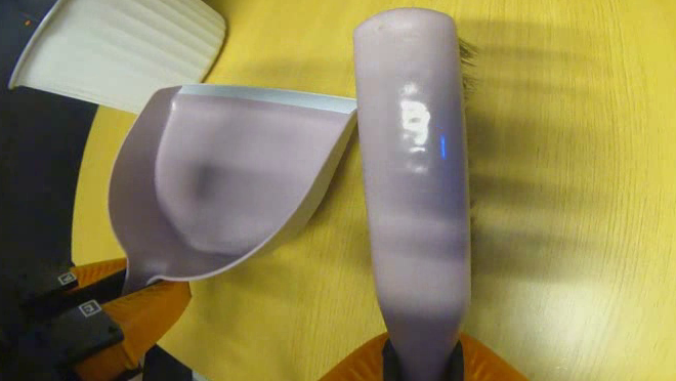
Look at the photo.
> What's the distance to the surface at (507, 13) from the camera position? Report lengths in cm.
19.9
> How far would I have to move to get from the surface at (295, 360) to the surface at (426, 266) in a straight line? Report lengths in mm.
193
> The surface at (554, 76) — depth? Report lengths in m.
0.176
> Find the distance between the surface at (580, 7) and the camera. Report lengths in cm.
17.0
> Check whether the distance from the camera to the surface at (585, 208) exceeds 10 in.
No.
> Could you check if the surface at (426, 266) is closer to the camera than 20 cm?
Yes.
